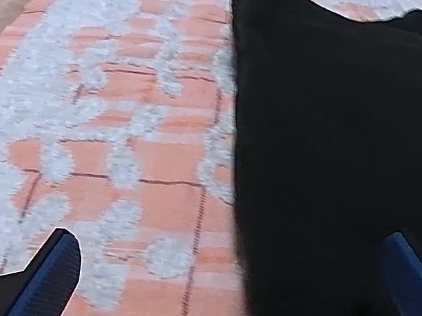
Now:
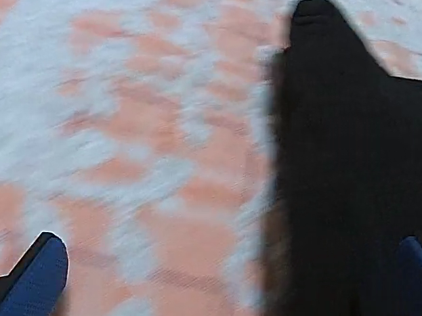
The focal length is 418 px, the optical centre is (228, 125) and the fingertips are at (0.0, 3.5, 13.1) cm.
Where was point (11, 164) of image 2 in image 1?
[31, 127]
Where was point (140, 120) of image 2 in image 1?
[125, 86]
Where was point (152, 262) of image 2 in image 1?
[138, 173]
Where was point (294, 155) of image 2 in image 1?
[250, 92]
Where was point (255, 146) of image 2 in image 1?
[220, 89]
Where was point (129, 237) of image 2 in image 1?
[120, 159]
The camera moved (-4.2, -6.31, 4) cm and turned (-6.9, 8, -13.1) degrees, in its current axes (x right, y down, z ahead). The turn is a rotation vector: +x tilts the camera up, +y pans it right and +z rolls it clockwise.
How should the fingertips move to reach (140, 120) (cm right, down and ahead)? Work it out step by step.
Same point in image 1: (125, 86)
Lens distortion: small
Corrected for the turn = (125, 86) rotated by (6.9, -8, 13.1) degrees = (76, 1)
Parallax in y = 1 - 120 = -119 px
Pixels from centre = 1 - 125 = -124 px
Depth = (focal length · move down - pixels from centre · move ahead) / parallax = (418 · (-6.31) - (-124) · 4) / (-119) = (-2637.58 - (-496)) / (-119) = -2141.58 / (-119) = 18.0 cm
Right of the camera = (x - centre x) · depth / focal length = (140 - 228) · 18.0 / 418 = -3.8 cm
Down from the camera = (y - centre y) · depth / focal length = (120 - 125) · 18.0 / 418 = -0.2 cm
From the fingertips = (right, down, depth) - fingertips = (-3.8, -0.2, 18.0) - (0.0, 3.5, 13.1) = (-3.8, -3.7, 4.9) cm
Between the fingers? no
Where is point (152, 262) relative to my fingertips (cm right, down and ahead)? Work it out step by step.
Same point in image 1: (138, 173)
Lens distortion: small
Corrected for the turn = (138, 173) rotated by (6.9, -8, 13.1) degrees = (72, 94)
Parallax in y = 94 - 262 = -168 px
Pixels from centre = 94 - 125 = -31 px
Depth = (focal length · move down - pixels from centre · move ahead) / parallax = (418 · (-6.31) - (-31) · 4) / (-168) = (-2637.58 - (-124)) / (-168) = -2513.58 / (-168) = 15.0 cm
Right of the camera ≈ -2.9 cm
Down from the camera ≈ 5.2 cm
From the fingertips = (right, down, depth) - fingertips = (-2.9, 5.2, 15.0) - (0.0, 3.5, 13.1) = (-2.9, 1.7, 1.9) cm
Between the fingers? no
